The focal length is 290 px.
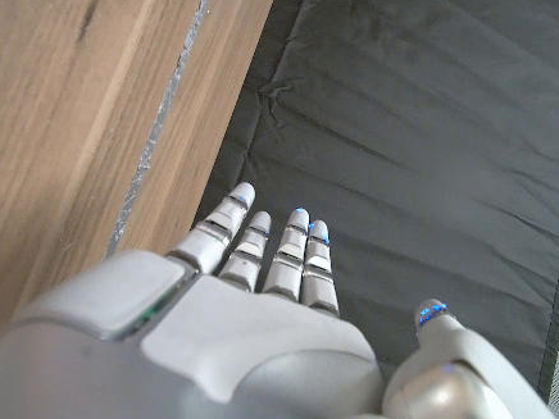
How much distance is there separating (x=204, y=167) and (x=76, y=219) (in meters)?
0.293

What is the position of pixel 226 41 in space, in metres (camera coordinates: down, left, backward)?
(-0.213, 0.071, -0.415)

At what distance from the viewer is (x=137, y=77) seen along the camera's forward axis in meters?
0.243

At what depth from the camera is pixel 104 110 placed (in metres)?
0.218

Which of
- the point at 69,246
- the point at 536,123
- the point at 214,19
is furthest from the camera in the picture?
the point at 536,123

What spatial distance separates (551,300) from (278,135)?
707 millimetres

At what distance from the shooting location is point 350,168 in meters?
0.593

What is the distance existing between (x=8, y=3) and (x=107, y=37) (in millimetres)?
66

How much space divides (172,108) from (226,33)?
0.153 metres

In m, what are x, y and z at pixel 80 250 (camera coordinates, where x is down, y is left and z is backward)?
(0.031, 0.158, -0.240)

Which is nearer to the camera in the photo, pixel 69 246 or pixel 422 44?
pixel 69 246

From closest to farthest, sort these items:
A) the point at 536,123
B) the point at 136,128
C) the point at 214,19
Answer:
the point at 136,128
the point at 214,19
the point at 536,123

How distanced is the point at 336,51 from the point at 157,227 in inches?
19.47

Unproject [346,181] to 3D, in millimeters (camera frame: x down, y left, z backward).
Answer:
(-53, -142, -589)

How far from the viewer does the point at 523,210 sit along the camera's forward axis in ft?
2.044

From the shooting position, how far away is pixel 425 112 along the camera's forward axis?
2.056 ft

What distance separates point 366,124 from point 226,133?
0.955 ft

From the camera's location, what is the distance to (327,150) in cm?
59.3

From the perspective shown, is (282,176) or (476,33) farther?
(476,33)

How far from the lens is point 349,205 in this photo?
0.584m

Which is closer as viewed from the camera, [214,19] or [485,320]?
[214,19]

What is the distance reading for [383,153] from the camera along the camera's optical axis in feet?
1.987

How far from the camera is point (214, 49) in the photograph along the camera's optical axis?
385mm
